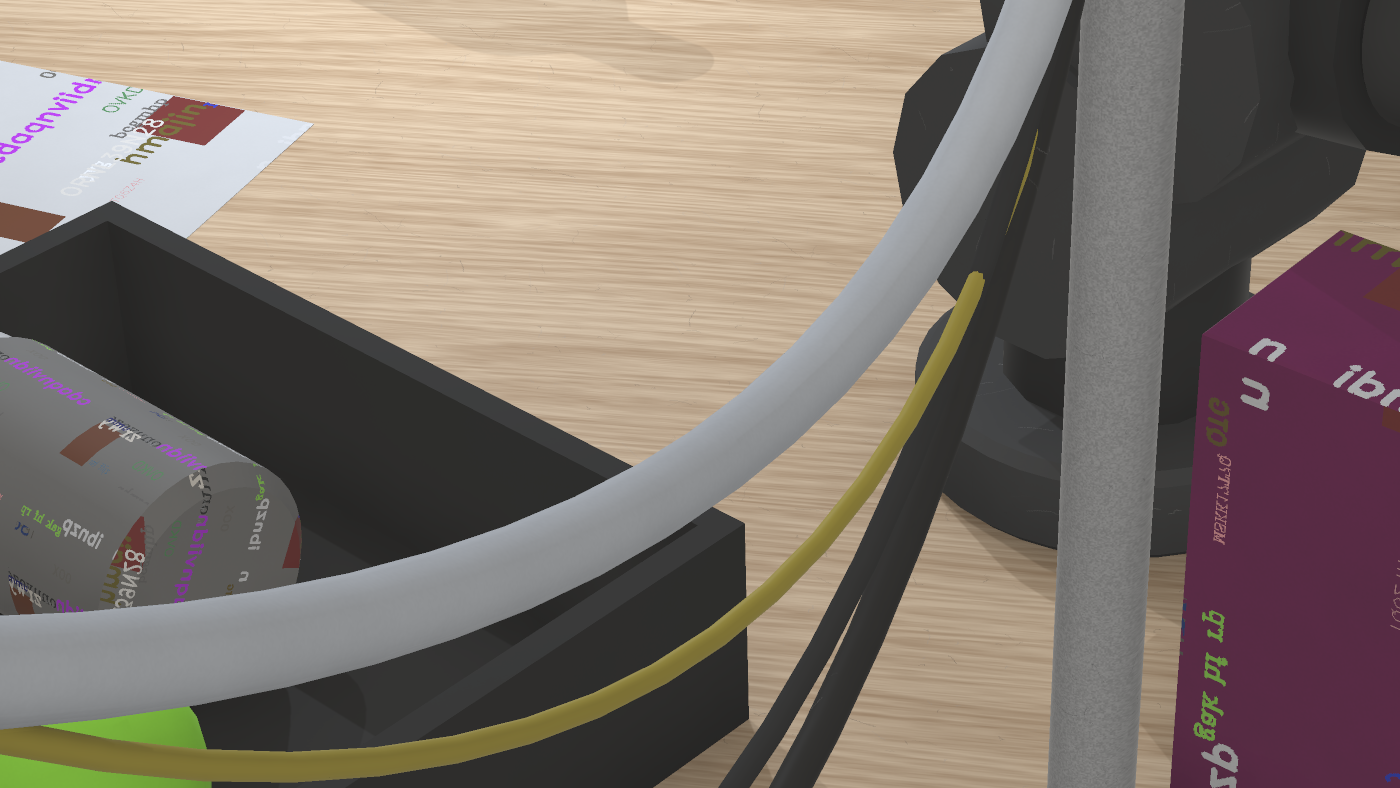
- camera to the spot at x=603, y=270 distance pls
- 124 centimetres
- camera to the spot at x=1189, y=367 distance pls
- 107 centimetres
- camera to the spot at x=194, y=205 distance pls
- 129 centimetres
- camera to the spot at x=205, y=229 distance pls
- 127 centimetres
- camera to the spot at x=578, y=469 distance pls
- 100 centimetres
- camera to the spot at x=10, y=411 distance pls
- 102 centimetres
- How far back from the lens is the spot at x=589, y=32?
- 141 centimetres
